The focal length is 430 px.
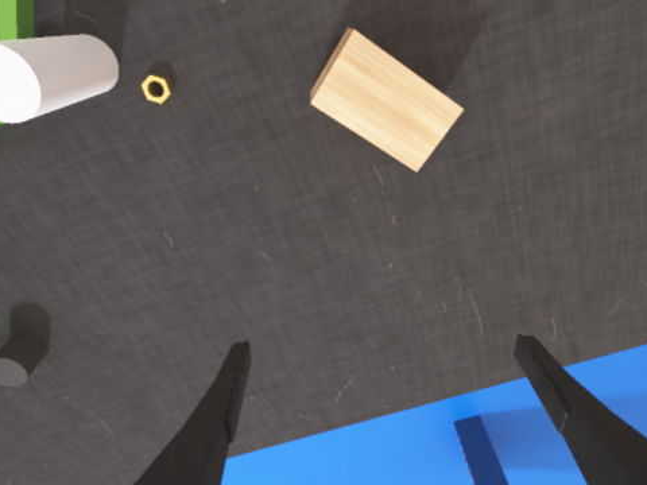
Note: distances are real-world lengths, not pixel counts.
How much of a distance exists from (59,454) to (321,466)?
1678 millimetres

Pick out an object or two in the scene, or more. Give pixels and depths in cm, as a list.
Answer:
- cap (16, 360): 29.4 cm
- cylinder (34, 74): 16.5 cm
- nut (150, 90): 23.6 cm
- block (383, 100): 20.6 cm

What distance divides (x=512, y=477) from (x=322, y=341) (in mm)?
2069

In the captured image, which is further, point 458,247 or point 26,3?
point 458,247

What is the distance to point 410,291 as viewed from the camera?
30.6cm

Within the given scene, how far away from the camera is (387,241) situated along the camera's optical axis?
0.286 meters

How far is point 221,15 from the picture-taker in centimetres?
22.2

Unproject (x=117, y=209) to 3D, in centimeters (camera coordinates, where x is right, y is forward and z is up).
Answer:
(-12.8, 27.2, 2.1)

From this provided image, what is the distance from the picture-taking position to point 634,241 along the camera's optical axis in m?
0.290

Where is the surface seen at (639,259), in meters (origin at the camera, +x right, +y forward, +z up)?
(0.225, 0.297, -0.012)

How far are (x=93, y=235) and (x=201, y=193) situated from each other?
7.7 cm

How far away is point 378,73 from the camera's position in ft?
0.657

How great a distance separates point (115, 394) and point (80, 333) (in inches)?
2.46

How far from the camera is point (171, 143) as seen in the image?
25.3 cm

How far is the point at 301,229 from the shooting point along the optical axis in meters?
0.281

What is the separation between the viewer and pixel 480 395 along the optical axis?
1.667 m
